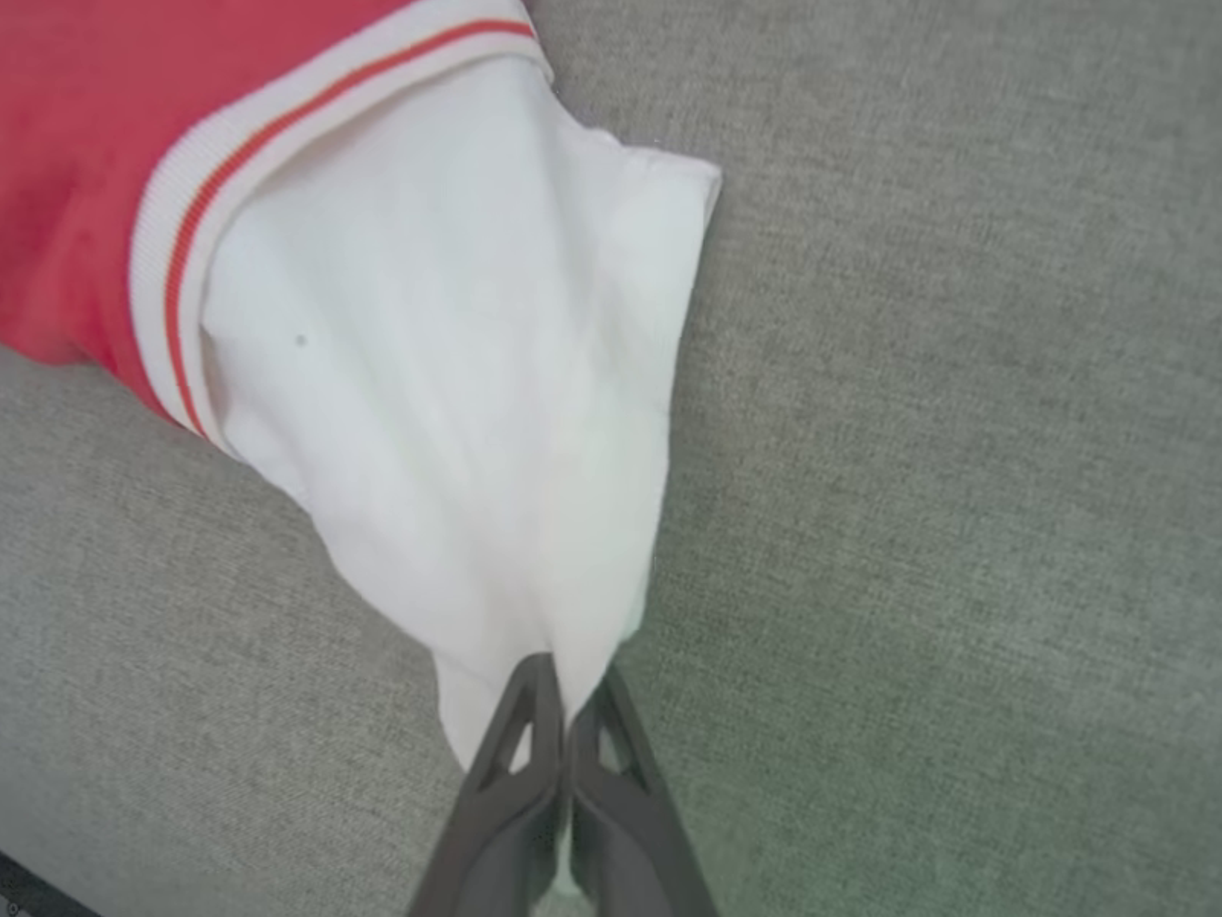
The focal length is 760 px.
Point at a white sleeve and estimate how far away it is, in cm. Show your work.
Pixel: (458, 260)
Endpoints: (315, 521), (701, 240)
Size in the image = √((701 − 315)² + (521 − 240)²) = 477 px
True size ≈ 7.8 cm
Distance from the camera = focal length × true size / size in the image = 760 × 7.8 / 477 = 12.4 cm
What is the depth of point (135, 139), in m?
0.125
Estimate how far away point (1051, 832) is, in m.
0.120
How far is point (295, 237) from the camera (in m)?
0.120
